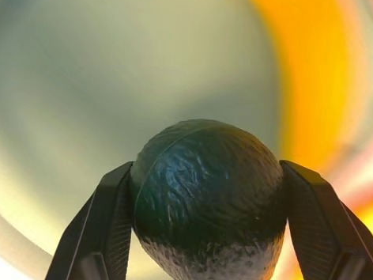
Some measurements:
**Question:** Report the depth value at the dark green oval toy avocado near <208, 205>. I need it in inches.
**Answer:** about 3.7 in

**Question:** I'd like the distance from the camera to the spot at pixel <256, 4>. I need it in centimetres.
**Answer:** about 17.7 cm

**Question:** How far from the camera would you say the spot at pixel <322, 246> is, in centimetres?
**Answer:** about 8.9 cm

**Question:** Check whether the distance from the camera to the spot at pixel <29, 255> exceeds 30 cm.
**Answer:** no

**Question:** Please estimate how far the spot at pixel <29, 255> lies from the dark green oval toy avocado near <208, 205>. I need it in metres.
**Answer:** about 0.135 m

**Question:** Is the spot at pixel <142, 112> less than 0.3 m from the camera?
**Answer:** yes

